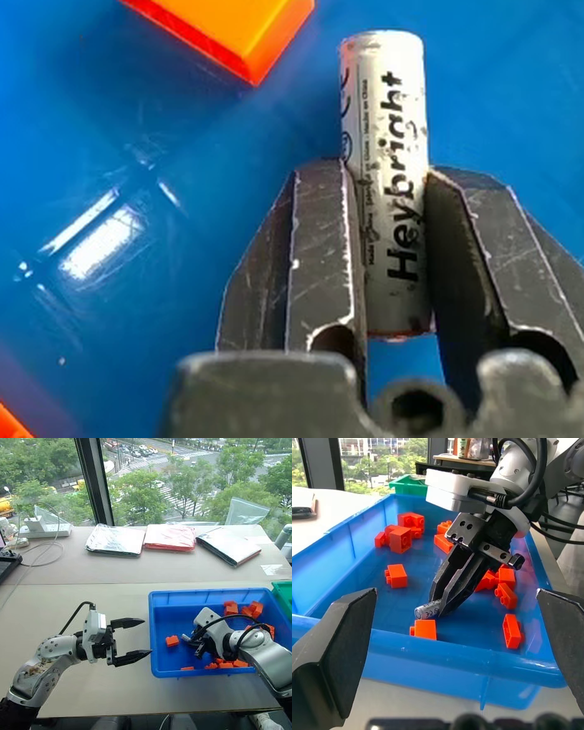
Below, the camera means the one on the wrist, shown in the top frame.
Can you see whether the battery @ (x=386, y=172) or the point at (x=94, y=144) is farther from the camera?

From the camera's viewpoint, the farther of the battery @ (x=386, y=172) and the point at (x=94, y=144) is the point at (x=94, y=144).

How far is the point at (x=562, y=18) from me, looking through this camera (mm)?

The depth of the point at (x=562, y=18) is 116 millimetres.

Could you estimate how far the point at (x=114, y=60) is from the camera (mm)?

The distance between the lens and the point at (x=114, y=60) is 122 millimetres.

The point at (x=273, y=185) farther than the point at (x=303, y=200) by (mm)?

Subtracting the depth of the point at (x=303, y=200) from that of the point at (x=273, y=185) gives 27 millimetres.

I'd like the distance from the camera to the point at (x=409, y=63). Answer in mm.

The depth of the point at (x=409, y=63) is 101 millimetres.

What's the z-distance of the point at (x=568, y=232) from the camera (mm)?

The z-distance from the camera to the point at (x=568, y=232) is 112 millimetres.

